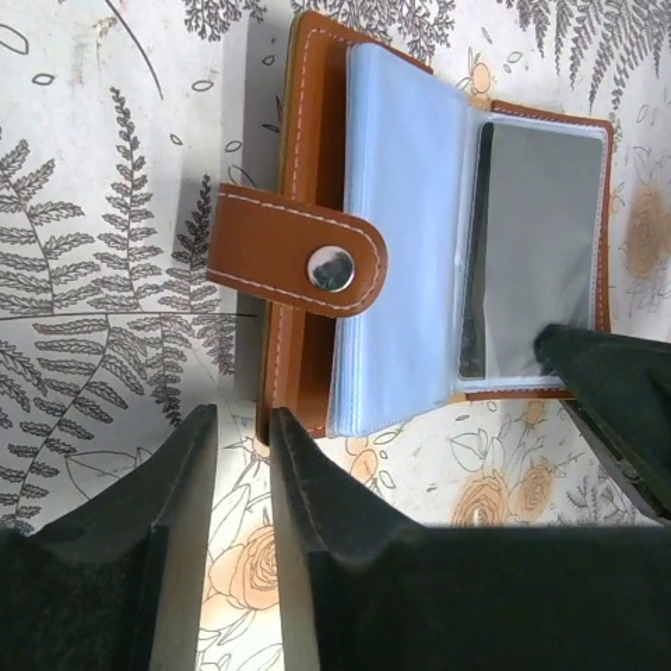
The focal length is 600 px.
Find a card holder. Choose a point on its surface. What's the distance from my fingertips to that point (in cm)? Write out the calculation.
Where the fingertips would meet: at (243, 417), depth ≈ 14.9 cm
Card holder: at (276, 227), depth ≈ 13.0 cm
Ahead = object depth − fingertip depth = 13.0 − 14.9 = -1.9 cm
Right of the fingertips ≈ 0.7 cm
Down from the fingertips ≈ -4.3 cm
Total distance = √(ahead² + right² + down²) = √((-1.9)² + 0.7² + (-4.3)²) = 4.8 cm
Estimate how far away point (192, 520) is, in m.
0.104
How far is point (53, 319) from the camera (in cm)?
12.6
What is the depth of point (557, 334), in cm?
21.5
